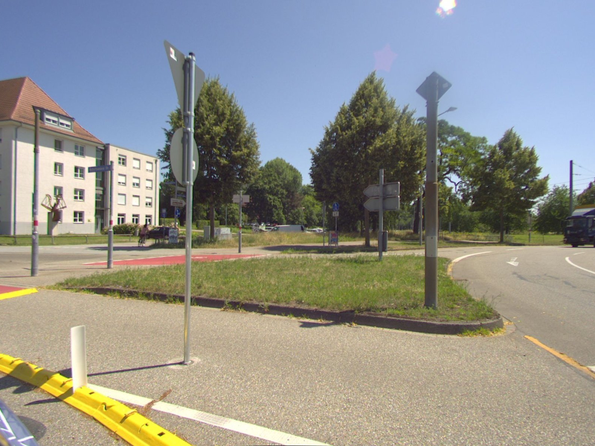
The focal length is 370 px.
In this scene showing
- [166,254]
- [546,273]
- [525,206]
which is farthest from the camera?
[525,206]

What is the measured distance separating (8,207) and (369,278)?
42.9m

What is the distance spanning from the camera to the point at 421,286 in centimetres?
793

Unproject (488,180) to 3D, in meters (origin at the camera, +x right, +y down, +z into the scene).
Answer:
(19.49, -4.20, 38.28)

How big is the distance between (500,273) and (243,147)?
18880mm

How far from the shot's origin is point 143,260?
16534 millimetres

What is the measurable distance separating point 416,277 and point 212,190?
2064 centimetres

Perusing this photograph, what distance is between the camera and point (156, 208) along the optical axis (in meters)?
59.3

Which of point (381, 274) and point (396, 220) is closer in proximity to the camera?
point (381, 274)

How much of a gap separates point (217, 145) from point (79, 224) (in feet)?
98.9

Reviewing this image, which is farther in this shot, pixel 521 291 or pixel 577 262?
pixel 577 262

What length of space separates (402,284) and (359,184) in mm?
18699

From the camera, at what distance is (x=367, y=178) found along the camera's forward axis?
24.0 meters

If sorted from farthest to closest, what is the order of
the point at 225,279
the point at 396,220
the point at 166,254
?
1. the point at 396,220
2. the point at 166,254
3. the point at 225,279

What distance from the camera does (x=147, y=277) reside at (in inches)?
366

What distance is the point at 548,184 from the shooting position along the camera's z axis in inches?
1402

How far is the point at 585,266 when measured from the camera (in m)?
14.0

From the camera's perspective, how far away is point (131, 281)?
26.7ft

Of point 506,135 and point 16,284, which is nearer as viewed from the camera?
point 16,284

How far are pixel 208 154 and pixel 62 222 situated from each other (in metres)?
28.2

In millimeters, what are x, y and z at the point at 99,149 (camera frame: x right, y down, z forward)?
(-26493, -9520, 48988)

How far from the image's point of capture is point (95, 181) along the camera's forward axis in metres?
47.7

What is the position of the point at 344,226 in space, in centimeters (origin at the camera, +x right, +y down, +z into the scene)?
(509, 37, 4002)
